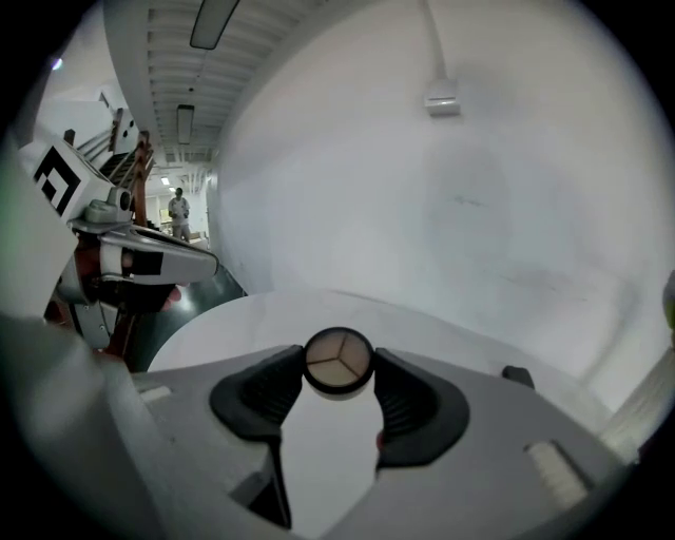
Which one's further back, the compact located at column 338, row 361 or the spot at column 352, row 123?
The spot at column 352, row 123
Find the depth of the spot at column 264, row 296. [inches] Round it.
18 inches
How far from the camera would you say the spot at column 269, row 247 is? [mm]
1029 millimeters
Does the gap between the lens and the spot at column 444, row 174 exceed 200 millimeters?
Yes
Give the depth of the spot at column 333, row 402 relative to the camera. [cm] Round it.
20 centimeters
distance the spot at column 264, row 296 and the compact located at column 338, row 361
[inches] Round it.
17 inches
